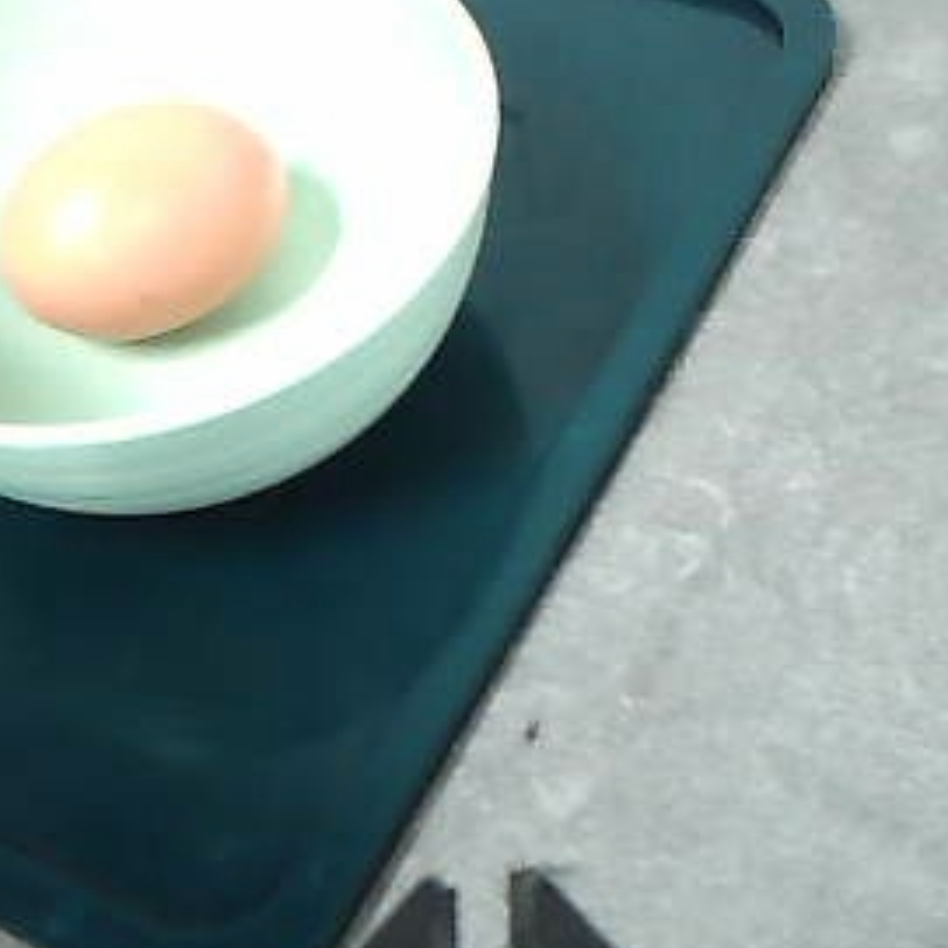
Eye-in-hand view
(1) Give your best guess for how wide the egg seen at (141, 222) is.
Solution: Approx. 5.8 centimetres.
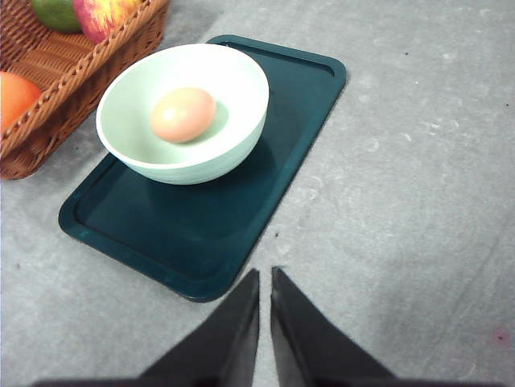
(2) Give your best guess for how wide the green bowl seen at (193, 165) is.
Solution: Approx. 12.7 centimetres.
